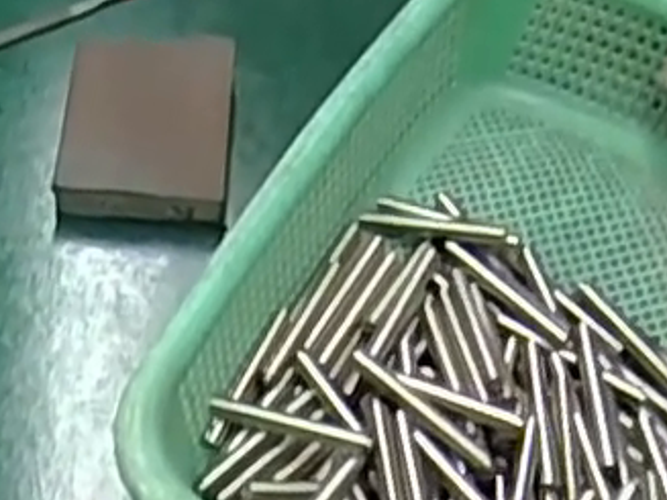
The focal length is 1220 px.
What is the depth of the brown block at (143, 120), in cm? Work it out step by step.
Opposite edges: (144, 39), (144, 222)
True size ≈ 7.7 cm
Size in pixels = 222 − 39 = 183 px
Depth = focal length × true size / size in pixels = 1220 × 7.7 / 183 = 51.3 cm
